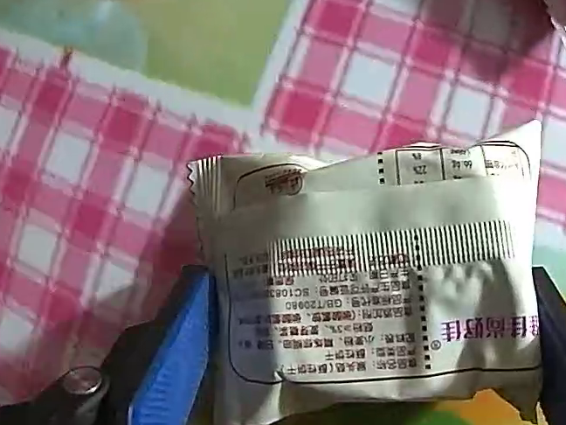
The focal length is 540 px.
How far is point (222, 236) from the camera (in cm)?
11.5
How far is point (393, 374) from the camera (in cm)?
9.7
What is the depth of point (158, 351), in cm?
8.5
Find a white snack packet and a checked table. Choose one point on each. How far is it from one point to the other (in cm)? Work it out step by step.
White snack packet: at (376, 281), depth ≈ 10.1 cm
Checked table: at (84, 149), depth ≈ 12.9 cm
Gap in the image plane ≈ 8.0 cm
Depth gap = 12.9 − 10.1 = 2.8 cm
Straight-line distance = √(gap in the image plane² + depth gap²) = √(8.0² + 2.8²) = 8.5 cm
